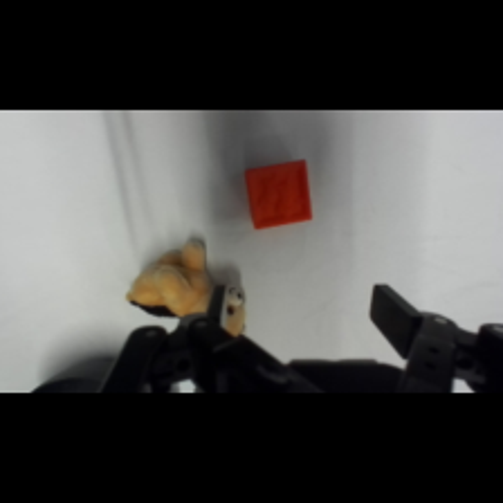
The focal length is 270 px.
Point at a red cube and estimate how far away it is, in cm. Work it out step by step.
Location: (279, 194)
Edge pixels: (247, 199), (309, 189)
Size in pixels = sqrt((309 - 247)^2 + (199 - 189)^2) = 63 px
Actual size ≈ 5.8 cm
Distance from the camera = focal length * actual size / size in pixels = 270 * 5.8 / 63 = 24.9 cm
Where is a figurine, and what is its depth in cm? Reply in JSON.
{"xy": [174, 281], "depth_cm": 24.7}
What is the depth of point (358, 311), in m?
0.333
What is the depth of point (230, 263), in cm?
31.2
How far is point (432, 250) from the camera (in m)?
0.318
